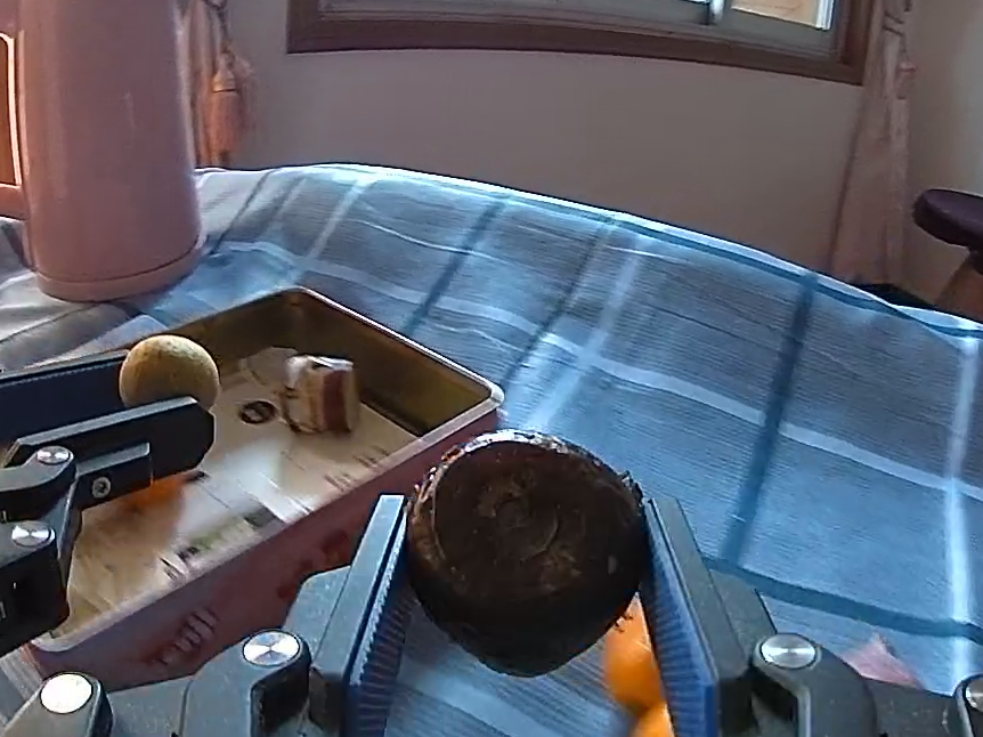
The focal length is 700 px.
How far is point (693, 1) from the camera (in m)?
1.65
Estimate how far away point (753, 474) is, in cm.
31.2
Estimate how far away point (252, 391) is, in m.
0.34
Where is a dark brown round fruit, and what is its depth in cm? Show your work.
Pixel: (527, 553)
Opposite edges: (431, 472), (616, 620)
Size in pixels = sqrt((616 - 431)^2 + (620 - 472)^2) = 237 px
Physical size ≈ 3.7 cm
Distance from the camera = focal length * physical size / size in pixels = 700 * 3.7 / 237 = 10.9 cm
